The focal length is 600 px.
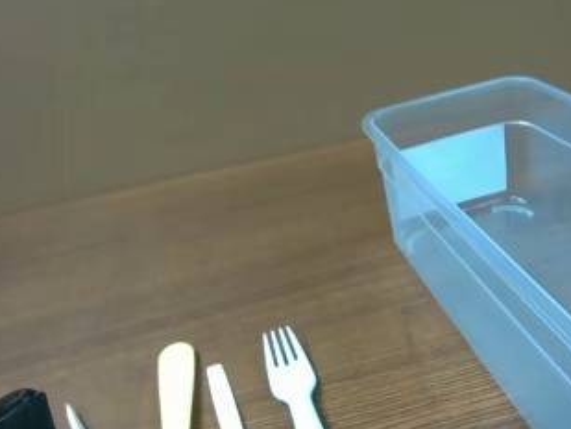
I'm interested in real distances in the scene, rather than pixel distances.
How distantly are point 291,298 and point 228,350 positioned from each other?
0.192 feet

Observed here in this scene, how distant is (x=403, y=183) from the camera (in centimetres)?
36.3

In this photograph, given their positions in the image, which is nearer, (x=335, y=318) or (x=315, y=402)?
(x=315, y=402)

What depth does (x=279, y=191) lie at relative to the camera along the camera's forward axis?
0.566m

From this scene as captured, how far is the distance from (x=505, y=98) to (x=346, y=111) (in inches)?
8.56

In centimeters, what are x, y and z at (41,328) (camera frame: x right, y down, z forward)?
(-17.6, 8.2, 45.4)

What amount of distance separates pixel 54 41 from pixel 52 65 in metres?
0.023

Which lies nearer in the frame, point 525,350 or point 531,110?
point 525,350

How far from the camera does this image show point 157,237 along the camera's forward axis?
1.756 feet

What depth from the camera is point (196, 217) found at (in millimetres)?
555

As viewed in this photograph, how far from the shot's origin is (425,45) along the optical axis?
1.922ft

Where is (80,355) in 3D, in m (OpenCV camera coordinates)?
(-0.136, 0.094, 0.416)

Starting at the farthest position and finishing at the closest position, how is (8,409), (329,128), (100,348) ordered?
1. (329,128)
2. (100,348)
3. (8,409)

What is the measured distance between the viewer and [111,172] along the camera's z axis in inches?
24.68

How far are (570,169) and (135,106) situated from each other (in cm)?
39.9

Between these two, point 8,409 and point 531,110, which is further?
point 531,110

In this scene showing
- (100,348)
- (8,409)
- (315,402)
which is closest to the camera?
(8,409)

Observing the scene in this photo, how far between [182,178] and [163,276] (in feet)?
0.588

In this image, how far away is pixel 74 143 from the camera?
23.95 inches

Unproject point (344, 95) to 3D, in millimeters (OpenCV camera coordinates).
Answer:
(61, -121, 605)

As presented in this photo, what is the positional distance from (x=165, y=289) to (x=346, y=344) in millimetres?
161

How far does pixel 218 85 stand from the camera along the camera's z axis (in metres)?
0.590

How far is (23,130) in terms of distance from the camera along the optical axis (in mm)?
596
